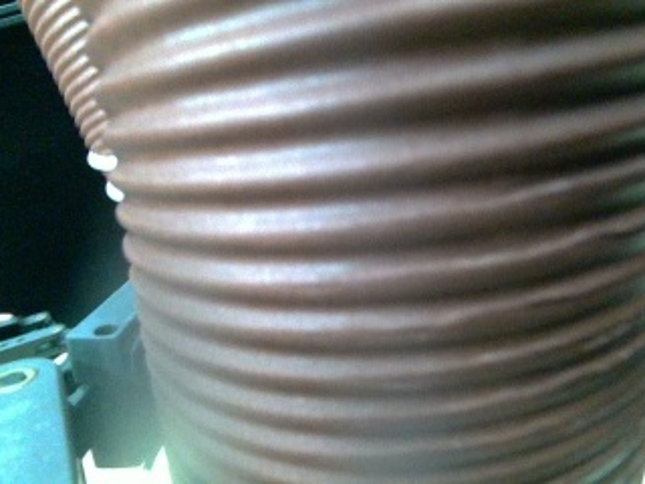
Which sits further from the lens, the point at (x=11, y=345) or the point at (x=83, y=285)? the point at (x=83, y=285)
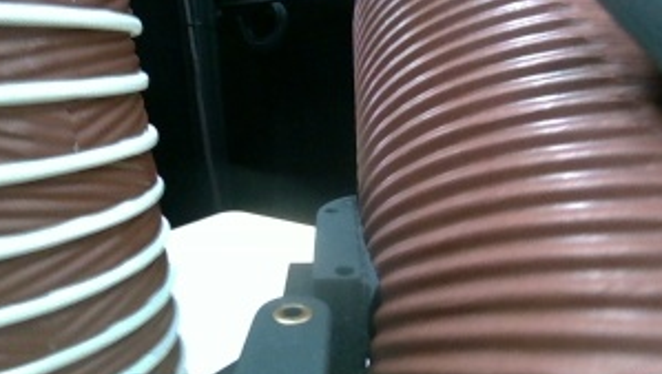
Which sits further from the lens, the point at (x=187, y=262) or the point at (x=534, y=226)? the point at (x=187, y=262)
